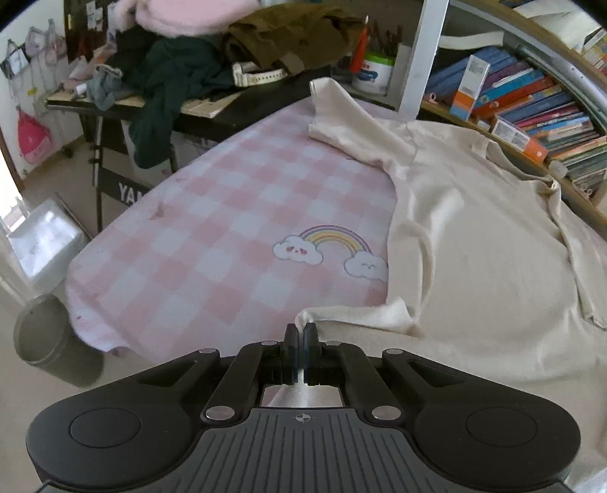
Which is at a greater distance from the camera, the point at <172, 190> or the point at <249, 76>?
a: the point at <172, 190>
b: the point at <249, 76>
b
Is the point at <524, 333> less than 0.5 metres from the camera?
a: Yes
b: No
a
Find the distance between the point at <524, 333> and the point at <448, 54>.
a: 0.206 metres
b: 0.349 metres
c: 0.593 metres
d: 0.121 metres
c
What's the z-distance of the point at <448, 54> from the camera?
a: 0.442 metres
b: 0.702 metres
a
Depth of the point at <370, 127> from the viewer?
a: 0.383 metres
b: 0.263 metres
a
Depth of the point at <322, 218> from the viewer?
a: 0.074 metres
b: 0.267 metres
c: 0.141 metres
b
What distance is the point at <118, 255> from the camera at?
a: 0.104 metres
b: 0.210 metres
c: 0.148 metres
b
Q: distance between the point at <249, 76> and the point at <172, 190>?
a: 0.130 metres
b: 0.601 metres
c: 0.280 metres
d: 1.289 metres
c
